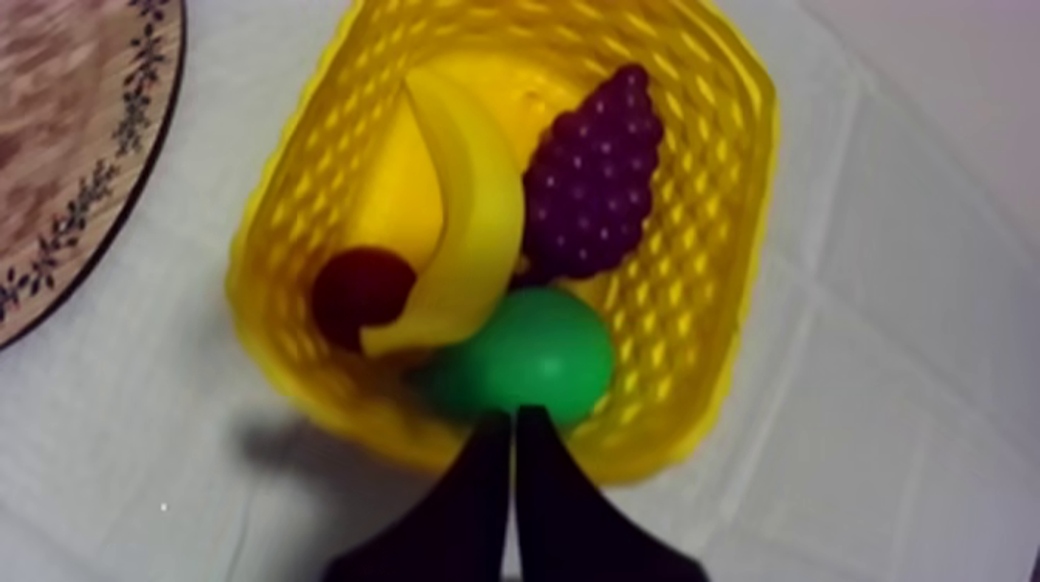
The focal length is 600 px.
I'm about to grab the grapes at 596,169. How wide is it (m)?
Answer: 0.057
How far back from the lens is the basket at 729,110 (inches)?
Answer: 10.2
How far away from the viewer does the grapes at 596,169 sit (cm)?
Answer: 26.7
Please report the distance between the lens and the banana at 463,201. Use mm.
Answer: 265
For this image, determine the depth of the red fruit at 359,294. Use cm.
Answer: 23.6
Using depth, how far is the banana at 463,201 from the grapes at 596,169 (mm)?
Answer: 61
